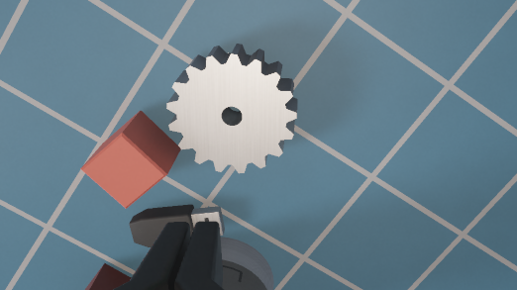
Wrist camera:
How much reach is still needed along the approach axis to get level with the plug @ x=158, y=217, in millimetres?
97
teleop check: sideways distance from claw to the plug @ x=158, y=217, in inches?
1.5 to the left
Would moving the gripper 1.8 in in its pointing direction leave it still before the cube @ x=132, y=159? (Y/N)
Y
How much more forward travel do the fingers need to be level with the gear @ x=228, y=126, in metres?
0.088
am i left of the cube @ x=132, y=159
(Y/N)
N
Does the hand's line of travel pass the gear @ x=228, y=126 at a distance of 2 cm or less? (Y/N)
Y
